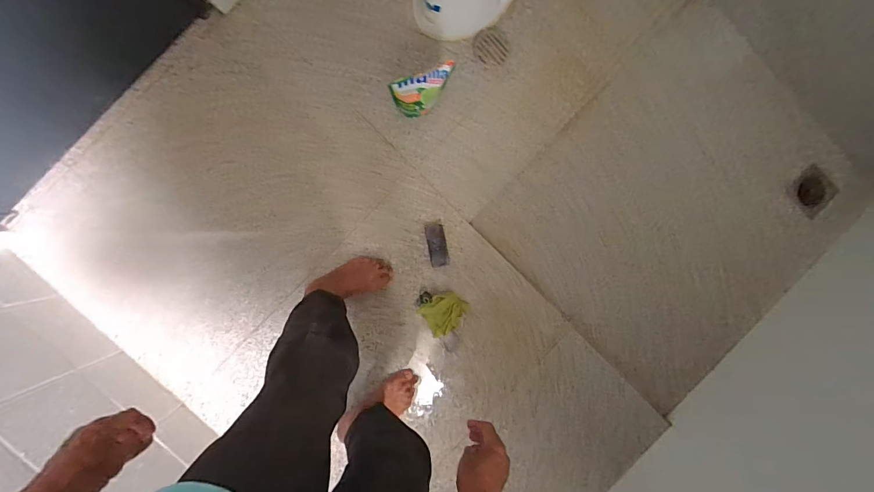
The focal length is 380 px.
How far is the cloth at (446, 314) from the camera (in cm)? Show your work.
Edges: (417, 308), (469, 308)
Real span ≈ 13.5 cm
Apparent span = 469 - 417 = 52 px
Depth = focal length · real span / apparent span = 380 · 13.5 / 52 = 98.7 cm
